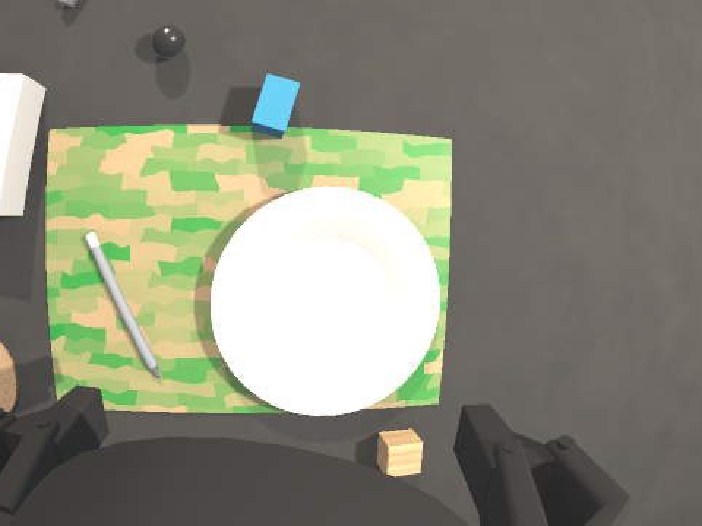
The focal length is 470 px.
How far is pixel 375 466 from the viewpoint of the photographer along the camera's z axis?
377 millimetres

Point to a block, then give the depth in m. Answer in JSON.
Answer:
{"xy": [274, 105], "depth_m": 0.299}

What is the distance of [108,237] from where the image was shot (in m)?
0.310

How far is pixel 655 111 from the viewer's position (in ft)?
1.369

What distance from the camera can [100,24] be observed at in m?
0.293

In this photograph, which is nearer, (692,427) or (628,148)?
(628,148)

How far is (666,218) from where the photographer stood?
0.430 meters

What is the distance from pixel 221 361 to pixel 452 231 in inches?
8.20

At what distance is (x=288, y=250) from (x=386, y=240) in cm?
7.3

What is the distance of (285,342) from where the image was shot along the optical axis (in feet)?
1.126

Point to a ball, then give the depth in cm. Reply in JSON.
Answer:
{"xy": [168, 41], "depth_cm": 28.6}

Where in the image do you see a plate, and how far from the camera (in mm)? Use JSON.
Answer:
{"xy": [325, 301], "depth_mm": 347}

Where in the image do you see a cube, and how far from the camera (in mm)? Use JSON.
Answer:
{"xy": [399, 452], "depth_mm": 348}

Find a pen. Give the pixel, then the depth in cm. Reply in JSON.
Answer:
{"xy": [122, 303], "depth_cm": 30.9}

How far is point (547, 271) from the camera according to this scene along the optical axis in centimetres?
39.7

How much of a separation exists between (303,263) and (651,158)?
381 millimetres

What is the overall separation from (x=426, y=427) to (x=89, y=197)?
330mm

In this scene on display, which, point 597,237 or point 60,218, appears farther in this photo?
point 597,237

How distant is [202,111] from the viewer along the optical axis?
32.0cm

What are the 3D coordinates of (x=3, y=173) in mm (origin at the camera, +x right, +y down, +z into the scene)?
(-235, -62, 252)

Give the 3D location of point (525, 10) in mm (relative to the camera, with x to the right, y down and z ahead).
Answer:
(167, -233, 372)

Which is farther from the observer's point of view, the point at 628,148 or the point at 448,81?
the point at 628,148
